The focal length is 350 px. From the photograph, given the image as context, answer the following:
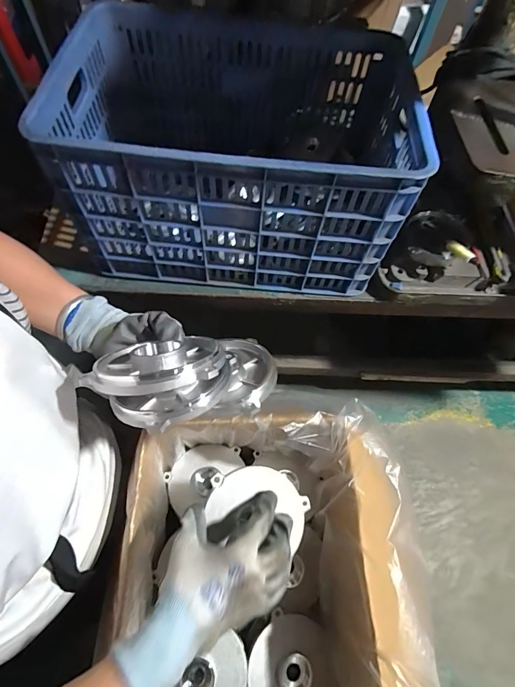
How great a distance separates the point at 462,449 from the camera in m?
1.315

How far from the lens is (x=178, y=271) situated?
748mm

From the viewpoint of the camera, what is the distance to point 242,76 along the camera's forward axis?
774 millimetres

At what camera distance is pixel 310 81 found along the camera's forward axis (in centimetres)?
74.1

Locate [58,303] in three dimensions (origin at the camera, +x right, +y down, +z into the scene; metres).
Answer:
(-0.211, -0.043, 0.376)

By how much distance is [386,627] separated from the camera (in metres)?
0.346

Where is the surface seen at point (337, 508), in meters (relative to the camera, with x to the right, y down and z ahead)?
(0.094, 0.195, 0.417)

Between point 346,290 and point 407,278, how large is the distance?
4.95 inches

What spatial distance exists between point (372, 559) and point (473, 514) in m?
1.140

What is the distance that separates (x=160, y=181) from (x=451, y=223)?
0.597 m

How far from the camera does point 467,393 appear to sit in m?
1.414

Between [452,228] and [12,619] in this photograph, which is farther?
[452,228]

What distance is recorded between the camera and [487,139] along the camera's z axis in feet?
1.823

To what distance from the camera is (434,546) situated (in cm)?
116.9

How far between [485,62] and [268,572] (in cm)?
87.8

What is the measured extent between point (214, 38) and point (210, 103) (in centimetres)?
12.1

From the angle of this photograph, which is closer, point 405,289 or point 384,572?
point 384,572

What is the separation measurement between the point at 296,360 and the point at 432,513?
27.96 inches

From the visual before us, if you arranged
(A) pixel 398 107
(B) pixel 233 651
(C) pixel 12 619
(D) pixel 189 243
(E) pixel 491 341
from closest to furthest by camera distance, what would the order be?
1. (C) pixel 12 619
2. (B) pixel 233 651
3. (D) pixel 189 243
4. (A) pixel 398 107
5. (E) pixel 491 341

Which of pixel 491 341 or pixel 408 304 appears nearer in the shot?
pixel 408 304

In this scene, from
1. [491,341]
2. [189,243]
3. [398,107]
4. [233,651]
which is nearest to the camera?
[233,651]

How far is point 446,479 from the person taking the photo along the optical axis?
1.269 m

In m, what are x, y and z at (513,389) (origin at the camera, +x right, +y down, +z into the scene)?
(1.045, 0.187, 1.434)
